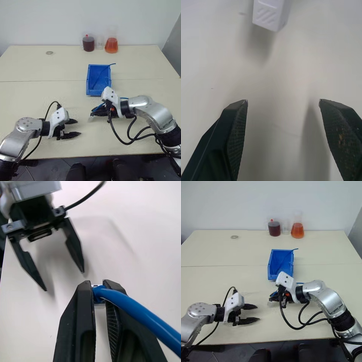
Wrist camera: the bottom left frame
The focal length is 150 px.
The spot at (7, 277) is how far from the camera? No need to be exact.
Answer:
Estimated at 21 cm.
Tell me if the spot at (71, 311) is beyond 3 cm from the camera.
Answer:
yes
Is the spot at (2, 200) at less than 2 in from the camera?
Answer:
no
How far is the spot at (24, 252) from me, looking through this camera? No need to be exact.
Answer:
It's roughly 17 cm from the lens.
